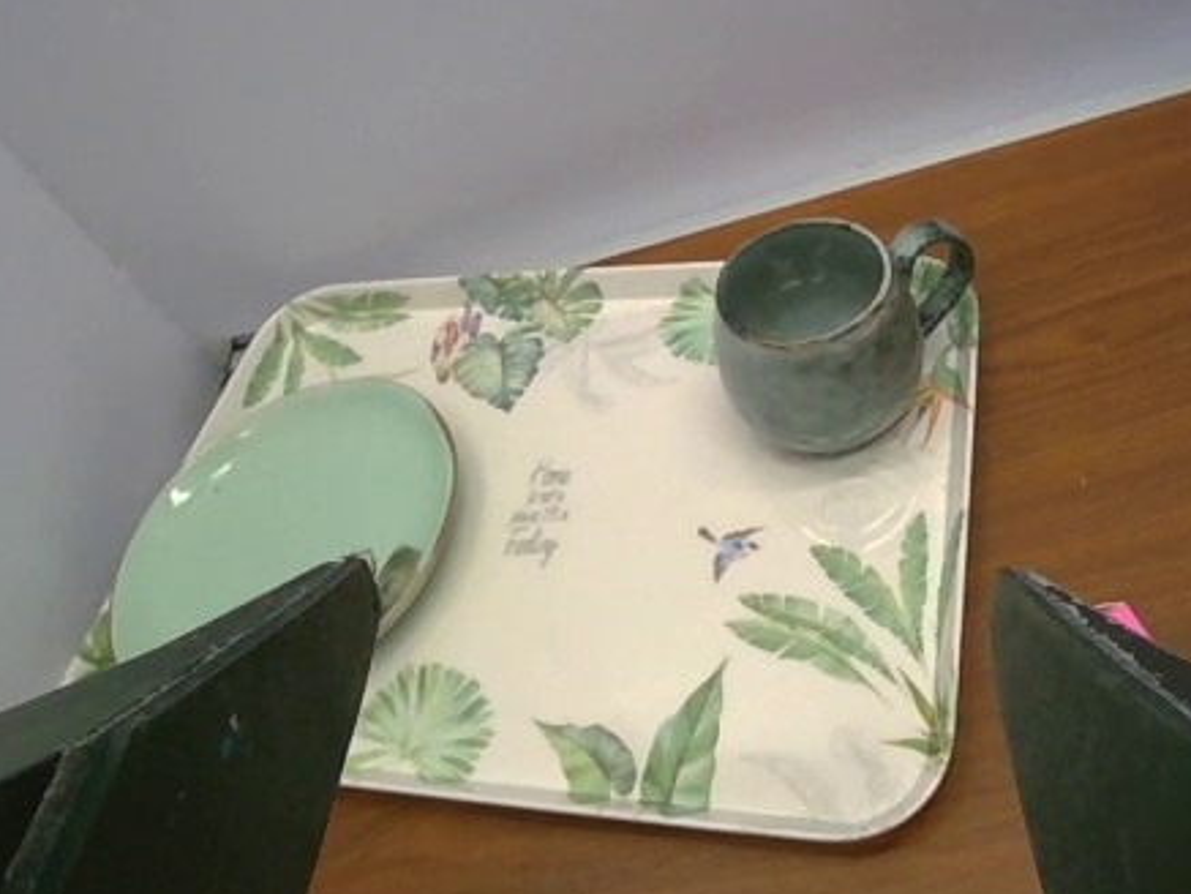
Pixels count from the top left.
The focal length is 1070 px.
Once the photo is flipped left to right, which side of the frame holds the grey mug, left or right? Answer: Left
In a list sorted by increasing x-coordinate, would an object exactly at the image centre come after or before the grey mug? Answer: Before
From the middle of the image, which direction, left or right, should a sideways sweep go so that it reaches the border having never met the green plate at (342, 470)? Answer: Right
